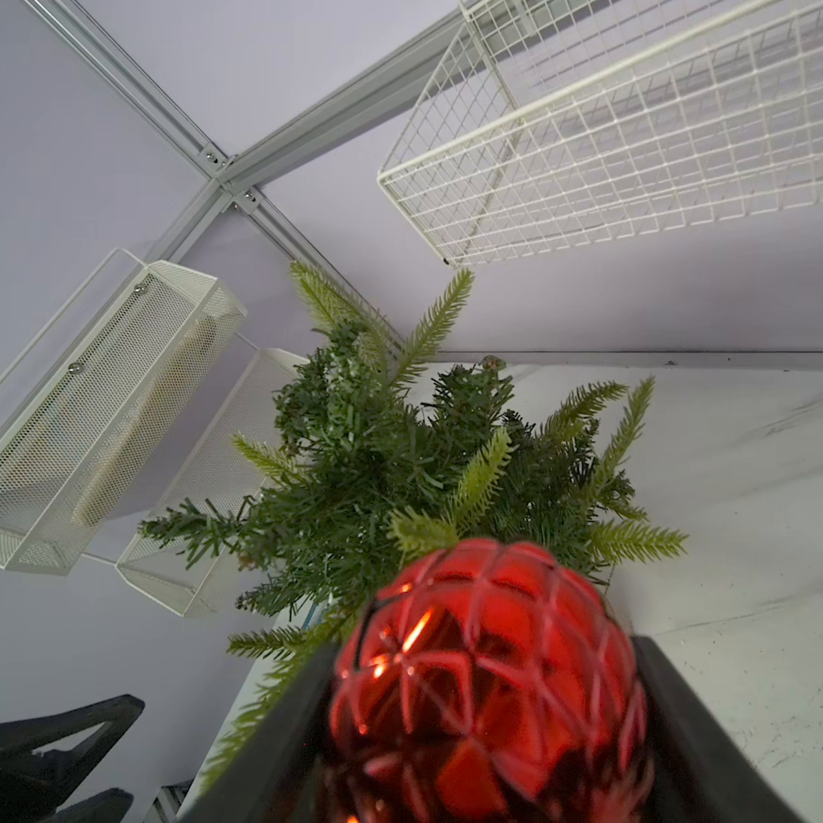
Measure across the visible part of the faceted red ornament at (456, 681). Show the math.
Physical span: about 4.6 cm
Endpoints: (335, 681), (638, 681)
Span in pixels = 638 - 335 = 303 px
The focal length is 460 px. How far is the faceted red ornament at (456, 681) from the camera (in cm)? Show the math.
Distance = focal length * physical span / span in pixels = 460 * 4.6 / 303 = 7.0 cm
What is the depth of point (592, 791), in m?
0.06
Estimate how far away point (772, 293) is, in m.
0.45
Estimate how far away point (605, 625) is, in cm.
7.4
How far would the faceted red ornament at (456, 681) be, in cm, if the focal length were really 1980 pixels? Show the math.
Distance = focal length * physical span / span in pixels = 1980 * 4.6 / 303 = 30.1 cm
